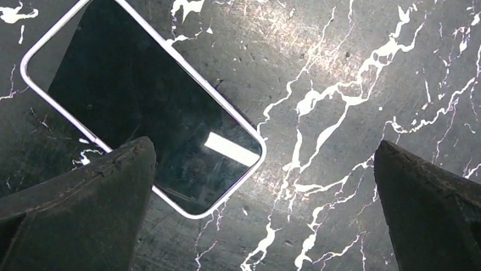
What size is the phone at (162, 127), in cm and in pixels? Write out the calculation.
Actual size: about 15.1 cm
Endpoints: (57, 23), (230, 194)
Apparent size = sqrt((230 - 57)^2 + (194 - 23)^2) = 243 px
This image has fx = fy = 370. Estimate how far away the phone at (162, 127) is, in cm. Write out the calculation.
Depth = focal length * actual size / apparent size = 370 * 15.1 / 243 = 23.0 cm
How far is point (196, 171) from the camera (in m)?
0.245
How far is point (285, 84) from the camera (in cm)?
25.8
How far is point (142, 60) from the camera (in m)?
0.225
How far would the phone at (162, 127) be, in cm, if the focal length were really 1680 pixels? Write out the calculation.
Depth = focal length * actual size / apparent size = 1680 * 15.1 / 243 = 104.4 cm
